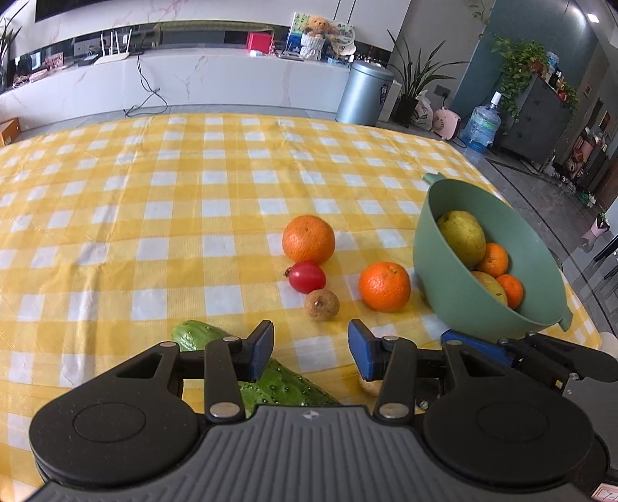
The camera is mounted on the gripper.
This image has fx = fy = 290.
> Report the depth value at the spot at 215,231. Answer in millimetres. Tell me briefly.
271 millimetres, roughly.
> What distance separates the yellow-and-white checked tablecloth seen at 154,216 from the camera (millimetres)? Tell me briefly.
About 265 millimetres.
